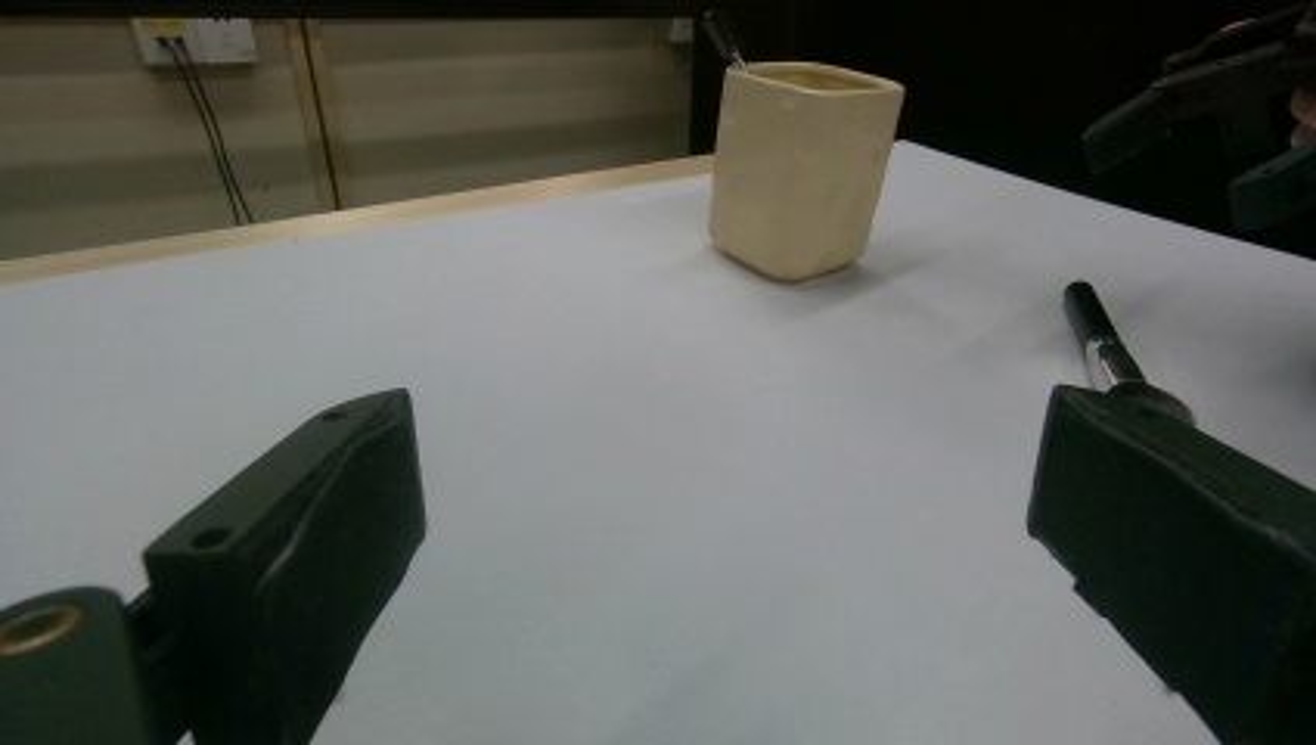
### To grasp the cup @ <811, 116>, what opening width is needed, in inches? Tell me briefly.
Probably around 3.8 in.

